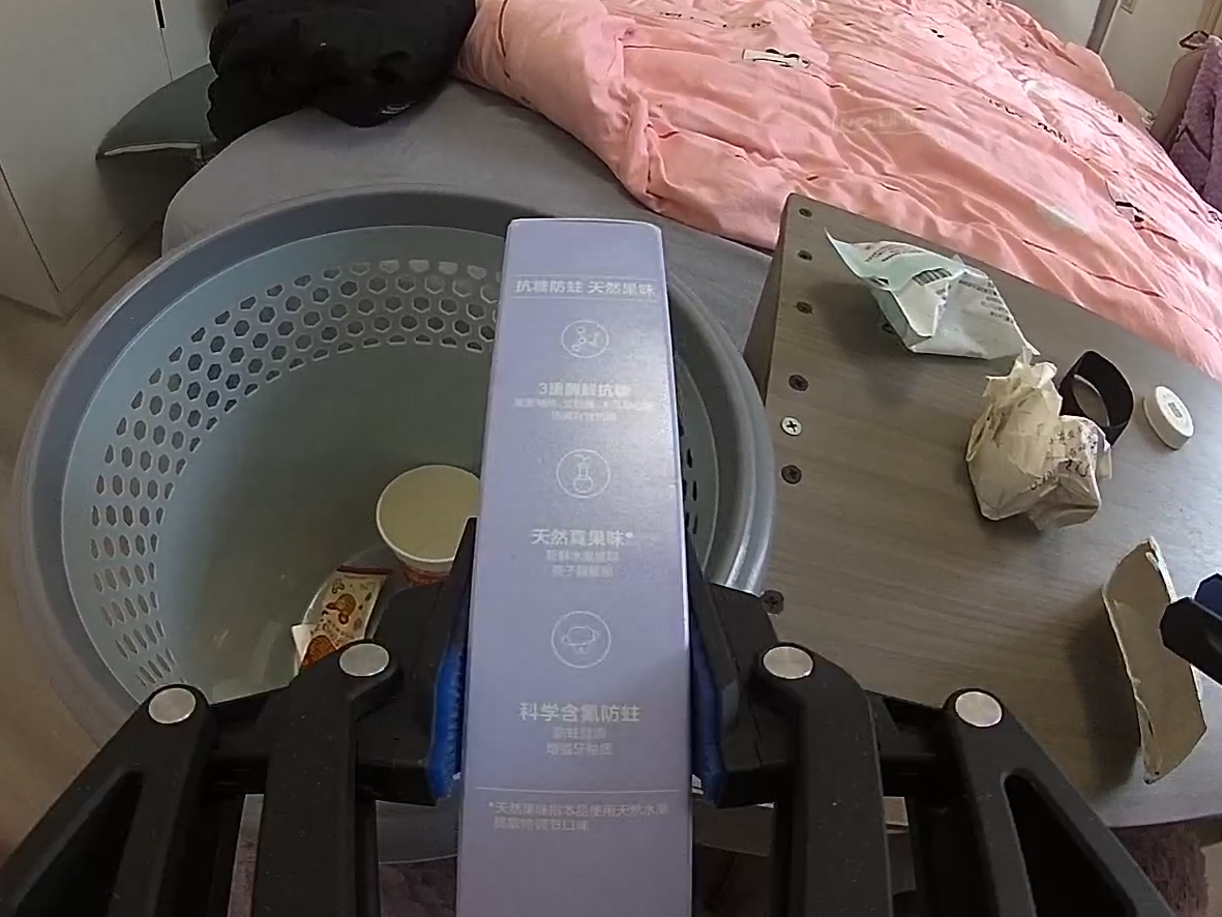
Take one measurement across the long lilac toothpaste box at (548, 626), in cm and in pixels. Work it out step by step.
Real size ~ 3.1 cm
Edge pixels: (467, 625), (688, 630)
Apparent size = sqrt((688 - 467)**2 + (630 - 625)**2) = 221 px
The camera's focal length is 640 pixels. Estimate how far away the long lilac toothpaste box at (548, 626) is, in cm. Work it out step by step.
Depth = focal length * real size / apparent size = 640 * 3.1 / 221 = 9.0 cm
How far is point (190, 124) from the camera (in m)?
0.960
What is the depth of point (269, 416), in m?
0.310
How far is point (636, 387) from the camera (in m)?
0.107
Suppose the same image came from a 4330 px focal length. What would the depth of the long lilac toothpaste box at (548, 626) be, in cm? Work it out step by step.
Depth = focal length * real size / apparent size = 4330 * 3.1 / 221 = 60.7 cm
